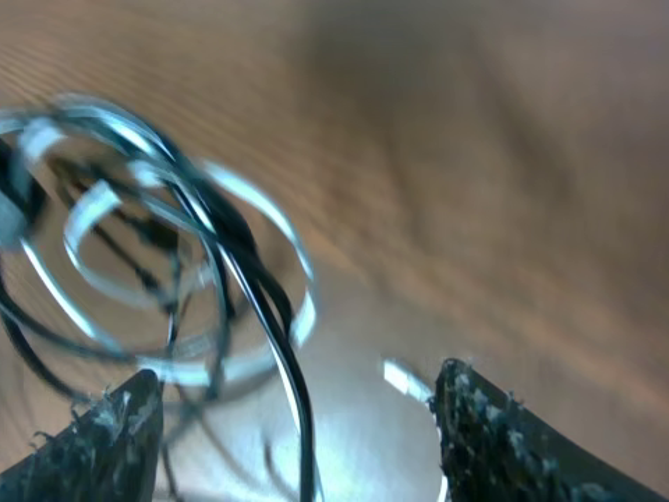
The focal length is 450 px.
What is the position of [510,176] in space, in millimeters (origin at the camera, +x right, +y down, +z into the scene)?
(110, -47, 297)

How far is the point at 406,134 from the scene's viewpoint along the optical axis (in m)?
0.328

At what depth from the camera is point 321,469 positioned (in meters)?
0.287

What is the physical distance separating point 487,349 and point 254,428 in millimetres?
161

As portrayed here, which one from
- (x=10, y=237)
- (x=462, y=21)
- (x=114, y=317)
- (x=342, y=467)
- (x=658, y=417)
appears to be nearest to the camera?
(x=10, y=237)

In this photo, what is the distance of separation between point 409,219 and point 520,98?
106mm

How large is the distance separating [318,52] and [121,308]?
272mm

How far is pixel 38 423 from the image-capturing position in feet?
1.218

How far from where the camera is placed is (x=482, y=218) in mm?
295

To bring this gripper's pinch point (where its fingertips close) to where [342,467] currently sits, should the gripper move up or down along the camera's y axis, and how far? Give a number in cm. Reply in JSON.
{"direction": "down", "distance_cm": 10.1}

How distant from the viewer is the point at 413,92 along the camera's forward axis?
334mm

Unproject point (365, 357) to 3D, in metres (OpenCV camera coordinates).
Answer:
(0.019, 0.069, 0.296)

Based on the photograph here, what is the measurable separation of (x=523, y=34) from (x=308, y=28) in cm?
16.8

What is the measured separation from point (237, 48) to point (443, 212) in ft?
0.809

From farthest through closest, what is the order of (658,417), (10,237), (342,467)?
(342,467) → (658,417) → (10,237)

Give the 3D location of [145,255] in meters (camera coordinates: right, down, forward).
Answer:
(-0.164, 0.004, 0.378)

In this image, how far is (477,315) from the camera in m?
0.282

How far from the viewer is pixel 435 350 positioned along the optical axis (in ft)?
0.932

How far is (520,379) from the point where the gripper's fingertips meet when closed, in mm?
209

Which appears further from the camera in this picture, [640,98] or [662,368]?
[640,98]

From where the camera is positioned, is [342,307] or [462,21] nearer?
[342,307]

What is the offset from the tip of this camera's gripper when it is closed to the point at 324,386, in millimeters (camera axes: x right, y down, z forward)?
(3, 55, 205)

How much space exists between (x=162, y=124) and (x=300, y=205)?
17.5 cm

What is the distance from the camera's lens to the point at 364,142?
1.105 feet

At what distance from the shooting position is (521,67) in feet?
1.026

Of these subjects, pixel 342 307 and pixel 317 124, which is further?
pixel 317 124

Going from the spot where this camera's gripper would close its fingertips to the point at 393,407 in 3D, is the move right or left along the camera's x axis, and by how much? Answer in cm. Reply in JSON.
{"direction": "right", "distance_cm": 4.6}
